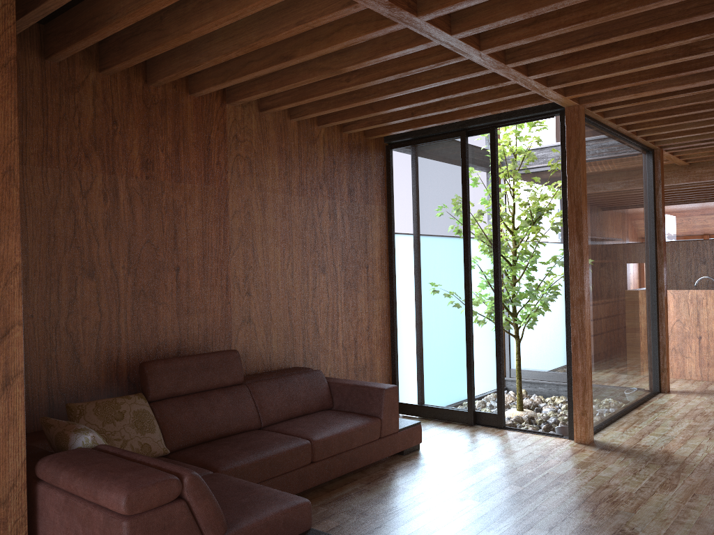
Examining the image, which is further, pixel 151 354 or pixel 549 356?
pixel 549 356

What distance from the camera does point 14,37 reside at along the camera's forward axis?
2.17 metres

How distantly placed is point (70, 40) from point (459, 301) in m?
3.14

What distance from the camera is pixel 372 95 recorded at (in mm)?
3900

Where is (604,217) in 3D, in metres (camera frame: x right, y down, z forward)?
(1.84, -0.41, 4.78)

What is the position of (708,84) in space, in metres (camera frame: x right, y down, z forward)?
(2.15, -1.17, 3.88)

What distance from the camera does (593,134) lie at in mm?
4610

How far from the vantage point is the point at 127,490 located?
6.13 feet

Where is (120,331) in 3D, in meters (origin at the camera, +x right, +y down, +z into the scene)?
(-1.33, 0.33, 3.34)

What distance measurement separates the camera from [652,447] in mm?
4058

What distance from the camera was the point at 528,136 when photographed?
5469 mm

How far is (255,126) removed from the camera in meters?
4.11

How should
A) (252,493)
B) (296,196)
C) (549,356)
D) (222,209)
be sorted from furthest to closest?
(549,356)
(296,196)
(222,209)
(252,493)

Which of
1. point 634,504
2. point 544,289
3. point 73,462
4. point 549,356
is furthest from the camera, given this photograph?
point 549,356

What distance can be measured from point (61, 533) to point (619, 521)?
2.37 metres

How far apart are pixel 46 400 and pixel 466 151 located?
329 cm

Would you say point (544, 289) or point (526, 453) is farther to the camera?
point (544, 289)

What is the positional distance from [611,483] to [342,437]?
4.93ft

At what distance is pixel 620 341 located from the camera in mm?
5009

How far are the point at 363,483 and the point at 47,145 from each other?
2447 mm

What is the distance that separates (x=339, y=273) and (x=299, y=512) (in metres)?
2.50

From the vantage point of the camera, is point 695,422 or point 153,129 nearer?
point 153,129

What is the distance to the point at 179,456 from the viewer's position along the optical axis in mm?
3070
